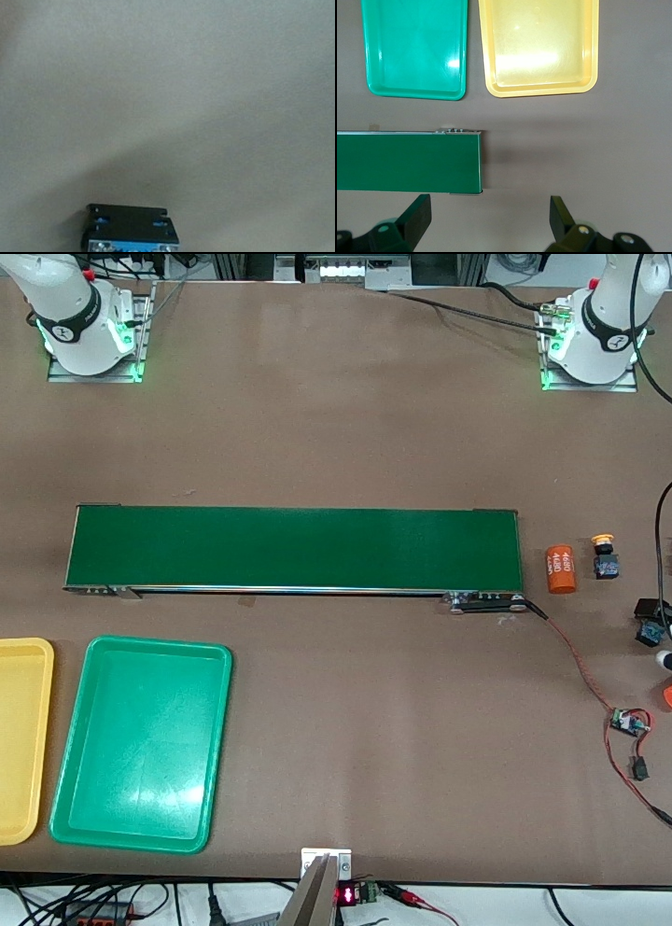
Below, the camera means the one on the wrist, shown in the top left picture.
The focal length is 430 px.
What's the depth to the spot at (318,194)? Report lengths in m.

0.187 meters

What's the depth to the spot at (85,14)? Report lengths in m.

0.151 meters

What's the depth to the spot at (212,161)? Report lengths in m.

0.175 meters

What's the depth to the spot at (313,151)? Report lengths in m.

0.181 meters

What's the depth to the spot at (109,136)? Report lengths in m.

0.165 meters

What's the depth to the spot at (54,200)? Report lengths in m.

0.168 meters

